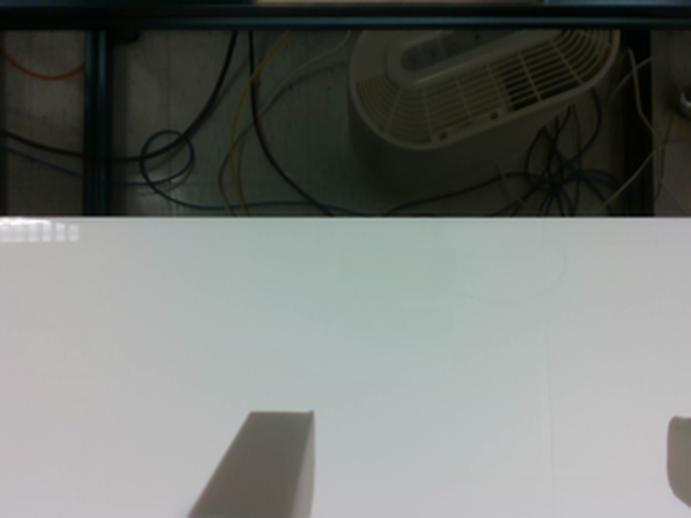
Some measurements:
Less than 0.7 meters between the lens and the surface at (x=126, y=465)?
yes
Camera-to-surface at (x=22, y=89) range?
Close to 1.49 meters.
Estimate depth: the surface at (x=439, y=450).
Close to 0.44 meters.
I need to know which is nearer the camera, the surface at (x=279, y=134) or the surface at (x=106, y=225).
That's the surface at (x=106, y=225).
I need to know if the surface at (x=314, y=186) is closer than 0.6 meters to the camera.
no
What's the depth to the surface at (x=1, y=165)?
The surface at (x=1, y=165) sits about 1.48 meters away.
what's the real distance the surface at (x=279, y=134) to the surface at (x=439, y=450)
roughly 1.12 meters
